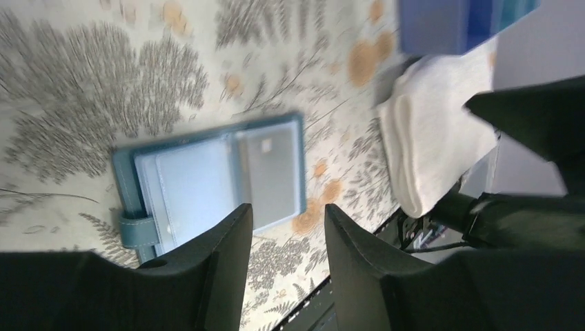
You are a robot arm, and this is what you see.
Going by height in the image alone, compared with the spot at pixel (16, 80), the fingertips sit lower.
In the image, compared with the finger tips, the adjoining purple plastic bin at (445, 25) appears higher.
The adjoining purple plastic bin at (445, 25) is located 26.8cm from the end effector's fingertips.
